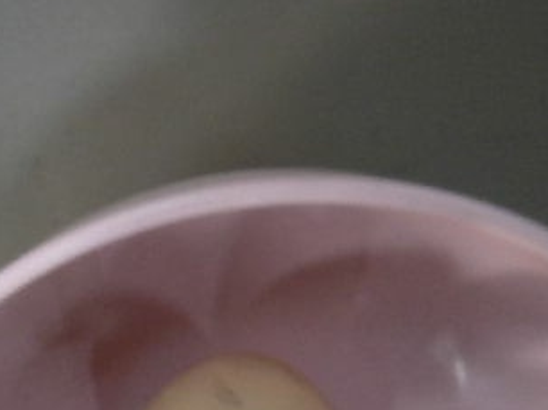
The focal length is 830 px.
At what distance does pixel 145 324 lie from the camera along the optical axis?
151mm

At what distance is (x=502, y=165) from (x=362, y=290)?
36mm

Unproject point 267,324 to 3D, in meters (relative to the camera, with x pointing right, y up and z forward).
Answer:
(-0.001, -0.023, 0.157)

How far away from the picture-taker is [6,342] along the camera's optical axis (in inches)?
5.17

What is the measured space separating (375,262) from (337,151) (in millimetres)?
23

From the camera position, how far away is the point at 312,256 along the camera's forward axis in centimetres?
14.8

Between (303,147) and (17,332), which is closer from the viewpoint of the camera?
(17,332)

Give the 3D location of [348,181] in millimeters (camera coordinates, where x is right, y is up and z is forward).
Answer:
(9, 3, 101)

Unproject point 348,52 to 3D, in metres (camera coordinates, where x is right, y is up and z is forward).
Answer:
(0.013, 0.027, 0.151)

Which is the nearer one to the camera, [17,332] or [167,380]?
[17,332]

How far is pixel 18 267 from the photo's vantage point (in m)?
0.097

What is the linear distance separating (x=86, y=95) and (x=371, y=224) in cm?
5.4

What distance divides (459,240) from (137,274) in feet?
0.179

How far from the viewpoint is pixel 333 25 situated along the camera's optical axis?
149mm

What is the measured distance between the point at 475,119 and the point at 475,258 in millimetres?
39

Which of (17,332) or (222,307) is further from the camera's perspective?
(222,307)

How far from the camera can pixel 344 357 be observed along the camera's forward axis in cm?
16.1

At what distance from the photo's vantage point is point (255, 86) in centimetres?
15.0

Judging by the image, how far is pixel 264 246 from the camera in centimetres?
14.5

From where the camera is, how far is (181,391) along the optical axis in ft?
0.471
